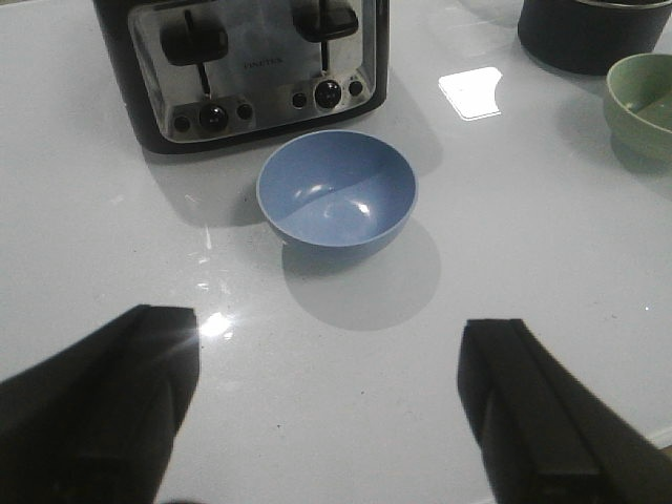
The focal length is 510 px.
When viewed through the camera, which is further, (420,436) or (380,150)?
(380,150)

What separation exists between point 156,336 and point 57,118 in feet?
1.888

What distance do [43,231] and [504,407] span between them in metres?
0.491

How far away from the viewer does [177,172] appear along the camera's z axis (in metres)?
0.522

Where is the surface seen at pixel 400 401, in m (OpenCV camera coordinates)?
(0.046, 0.124, 0.371)

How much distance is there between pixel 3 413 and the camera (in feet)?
0.234

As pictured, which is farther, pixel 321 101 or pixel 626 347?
pixel 321 101

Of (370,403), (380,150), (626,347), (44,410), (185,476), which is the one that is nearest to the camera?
(44,410)

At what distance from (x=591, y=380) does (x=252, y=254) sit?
0.285m

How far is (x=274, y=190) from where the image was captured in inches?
17.87

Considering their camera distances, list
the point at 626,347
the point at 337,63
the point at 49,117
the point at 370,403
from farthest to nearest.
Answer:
the point at 49,117 > the point at 337,63 > the point at 626,347 > the point at 370,403

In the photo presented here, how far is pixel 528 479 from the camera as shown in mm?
72

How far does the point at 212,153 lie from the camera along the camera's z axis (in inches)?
21.25

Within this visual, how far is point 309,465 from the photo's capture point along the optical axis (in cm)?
34.5

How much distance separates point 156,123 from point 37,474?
458 mm

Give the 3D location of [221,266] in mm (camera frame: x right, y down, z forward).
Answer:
(-101, 33, 448)

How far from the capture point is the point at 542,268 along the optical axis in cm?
43.8

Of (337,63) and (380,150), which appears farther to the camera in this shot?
(337,63)

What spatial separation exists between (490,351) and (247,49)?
427 mm

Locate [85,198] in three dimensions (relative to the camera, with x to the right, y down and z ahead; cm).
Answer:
(-24.3, -2.9, 50.0)

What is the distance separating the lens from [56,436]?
0.239 feet

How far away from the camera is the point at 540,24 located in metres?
0.617

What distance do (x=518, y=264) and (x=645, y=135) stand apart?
182 mm
